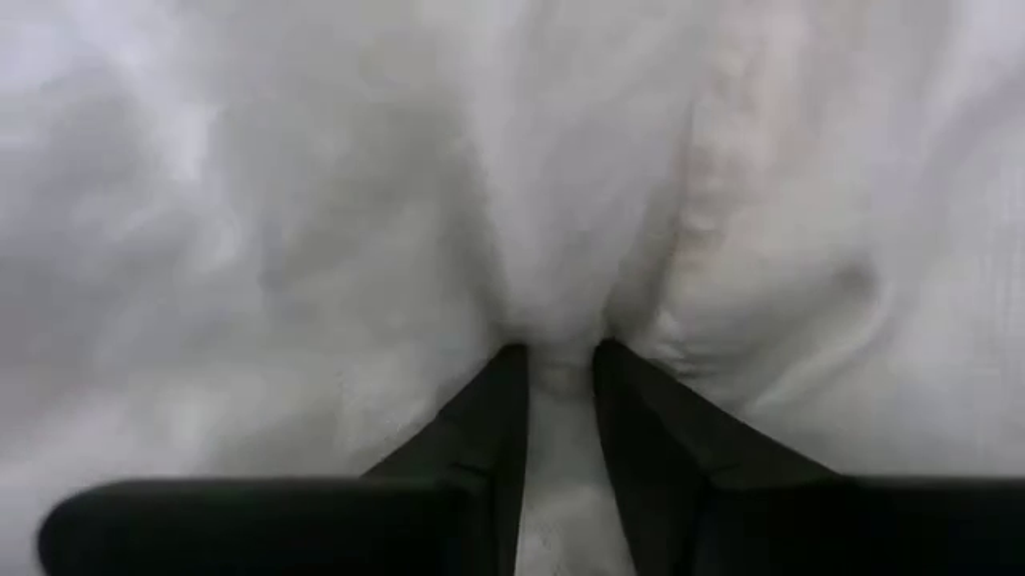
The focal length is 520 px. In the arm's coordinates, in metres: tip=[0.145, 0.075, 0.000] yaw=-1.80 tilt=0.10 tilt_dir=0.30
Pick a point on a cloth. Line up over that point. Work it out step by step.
Cloth: at (340, 191)
Going straight down, the gripper lands at: (561, 375)
Offset right in the image: about -0.045 m
Offset up in the image: about 0.039 m
Image right, in the arm's axes = (cos(yaw), sin(yaw)) = (cos(-1.80), sin(-1.80)) = (-0.227, -0.974)
Image up, in the arm's axes = (-sin(yaw), cos(yaw)) = (0.974, -0.227)
Move = offset right * image right + offset up * image up = -0.045 * (-0.227, -0.974) + 0.039 * (0.974, -0.227) = (0.048, 0.035) m
Target = tip + move = (0.145, 0.075) + (0.048, 0.035) = (0.193, 0.110) m
Distance to move = sqrt(0.048^2 + 0.035^2) = 0.059 m
Lined up before moving (within 0.02 m)? 0.059 >= 0.02, so no
